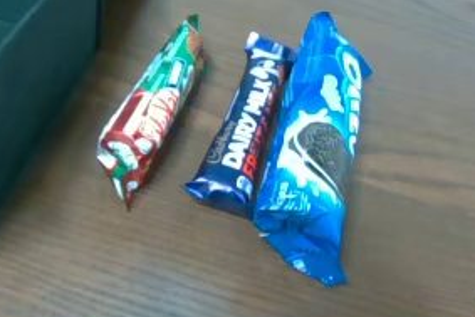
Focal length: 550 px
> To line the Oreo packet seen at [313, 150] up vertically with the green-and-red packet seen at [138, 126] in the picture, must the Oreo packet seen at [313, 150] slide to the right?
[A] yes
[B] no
[B] no
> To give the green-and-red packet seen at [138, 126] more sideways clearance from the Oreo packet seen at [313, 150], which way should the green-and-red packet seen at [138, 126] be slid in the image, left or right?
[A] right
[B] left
[B] left
